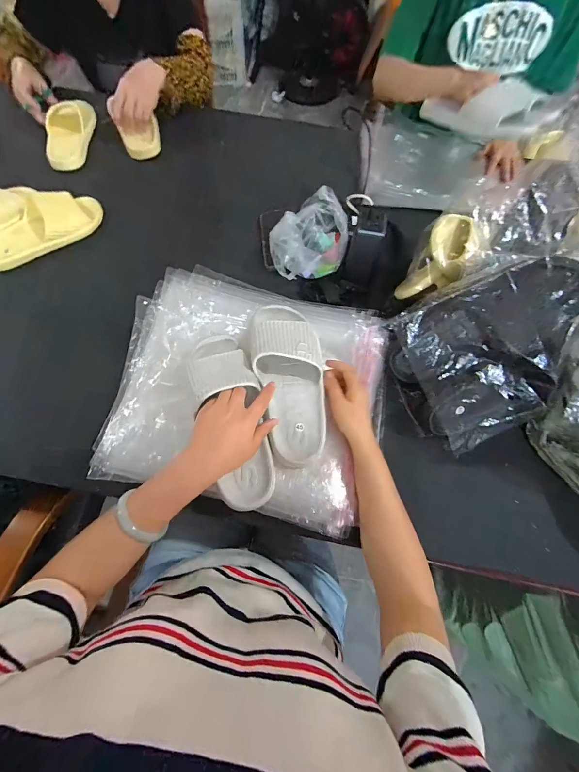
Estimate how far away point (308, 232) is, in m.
0.55
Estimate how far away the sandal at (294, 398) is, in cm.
48.3
